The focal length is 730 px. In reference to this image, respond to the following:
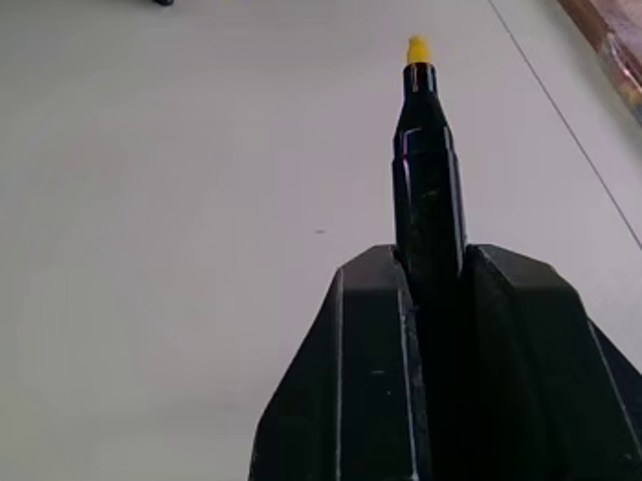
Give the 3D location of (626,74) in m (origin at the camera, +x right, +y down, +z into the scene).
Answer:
(0.159, -0.087, 0.374)

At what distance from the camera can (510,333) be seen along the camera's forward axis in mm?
70

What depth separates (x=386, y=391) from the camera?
0.064 metres

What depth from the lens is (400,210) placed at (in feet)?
0.323

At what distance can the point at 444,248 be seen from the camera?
9.3cm

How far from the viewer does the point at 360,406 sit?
63 mm

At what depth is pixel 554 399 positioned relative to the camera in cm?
6.2

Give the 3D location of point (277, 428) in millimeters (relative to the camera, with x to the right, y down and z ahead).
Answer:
(-4, 17, 66)

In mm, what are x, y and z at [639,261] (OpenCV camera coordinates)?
(135, 9, 305)

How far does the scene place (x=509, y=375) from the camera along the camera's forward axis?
0.069 meters

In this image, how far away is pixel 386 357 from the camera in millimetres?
69

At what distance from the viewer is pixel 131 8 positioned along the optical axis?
1.132ft
